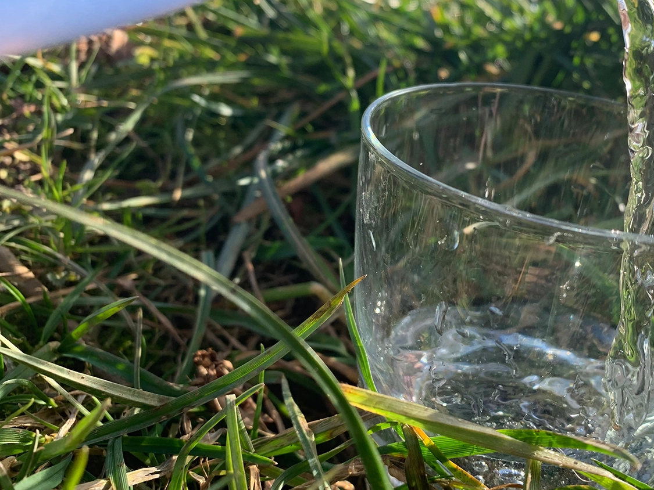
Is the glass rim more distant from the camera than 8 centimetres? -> yes
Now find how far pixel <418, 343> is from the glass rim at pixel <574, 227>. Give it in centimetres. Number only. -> 5.2
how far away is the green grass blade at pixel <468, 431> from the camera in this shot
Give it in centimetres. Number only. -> 18.0
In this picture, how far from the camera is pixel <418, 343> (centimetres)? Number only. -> 21.2
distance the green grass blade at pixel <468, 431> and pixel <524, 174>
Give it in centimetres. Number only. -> 10.3
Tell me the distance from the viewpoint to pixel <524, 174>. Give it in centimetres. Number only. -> 26.9
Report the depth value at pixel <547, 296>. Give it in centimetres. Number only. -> 20.0
